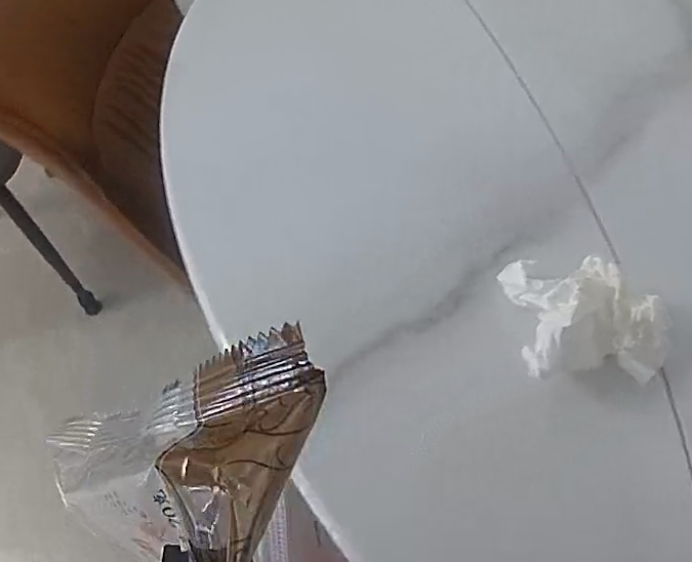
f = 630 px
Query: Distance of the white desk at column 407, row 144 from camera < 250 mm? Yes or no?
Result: no
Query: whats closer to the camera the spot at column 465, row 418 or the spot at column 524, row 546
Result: the spot at column 524, row 546
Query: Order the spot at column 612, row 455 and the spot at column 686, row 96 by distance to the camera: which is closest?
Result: the spot at column 612, row 455
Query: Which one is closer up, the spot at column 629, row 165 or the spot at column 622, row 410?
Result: the spot at column 622, row 410
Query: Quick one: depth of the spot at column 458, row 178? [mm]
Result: 352 mm
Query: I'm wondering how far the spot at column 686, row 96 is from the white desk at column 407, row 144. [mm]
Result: 217 mm
